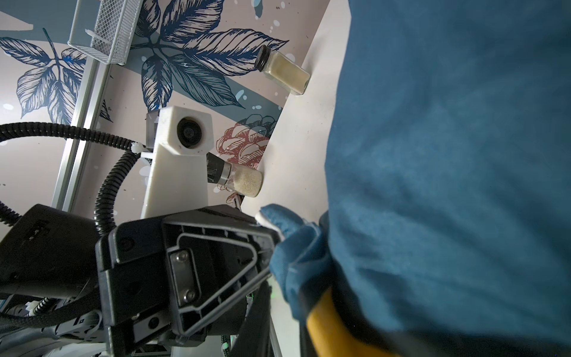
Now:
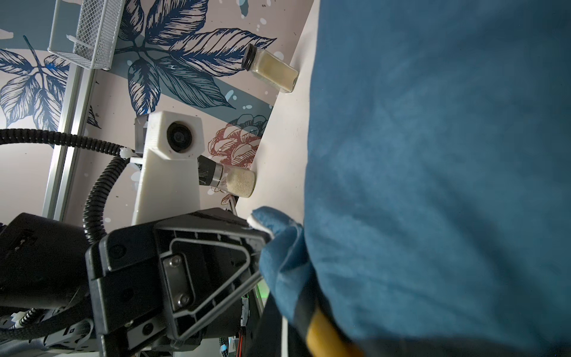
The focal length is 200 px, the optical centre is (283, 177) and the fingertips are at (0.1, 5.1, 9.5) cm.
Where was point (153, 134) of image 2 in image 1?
[164, 128]
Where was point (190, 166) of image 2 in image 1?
[199, 162]
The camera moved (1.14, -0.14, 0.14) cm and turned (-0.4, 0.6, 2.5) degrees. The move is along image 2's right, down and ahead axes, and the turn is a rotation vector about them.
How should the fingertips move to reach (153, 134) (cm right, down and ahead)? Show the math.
In image 1: (164, 128)
Lens distortion: small
Without the rotation = (164, 128) rotated by (0.4, -0.6, -2.5) degrees = (159, 132)
Parallax in x = 159 - 153 = 6 px, too small to triangulate
Estimated depth ≈ 13.0 cm
Right of the camera ≈ -8.4 cm
Down from the camera ≈ -2.6 cm
Offset = (right, down, depth) - fingertips = (-8.4, -2.6, 13.0) - (0.1, 5.1, 9.5) = (-8.5, -7.7, 3.5) cm
If I closed now, would that point be between the fingertips? no
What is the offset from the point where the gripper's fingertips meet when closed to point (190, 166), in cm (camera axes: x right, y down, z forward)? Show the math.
In image 1: (199, 162)
Lens distortion: small
Without the rotation = (199, 162) rotated by (0.4, -0.6, -2.5) degrees = (196, 164)
Parallax in x = 196 - 190 = 6 px, too small to triangulate
Estimated depth ≈ 15.2 cm
Right of the camera = (x - centre x) × depth / focal length = (190 - 283) × 15.2 / 200 = -7.1 cm
Down from the camera = (y - centre y) × depth / focal length = (166 - 177) × 15.2 / 200 = -0.8 cm
Offset = (right, down, depth) - fingertips = (-7.1, -0.8, 15.2) - (0.1, 5.1, 9.5) = (-7.2, -5.9, 5.7) cm
If I closed now, would that point be between the fingertips? no
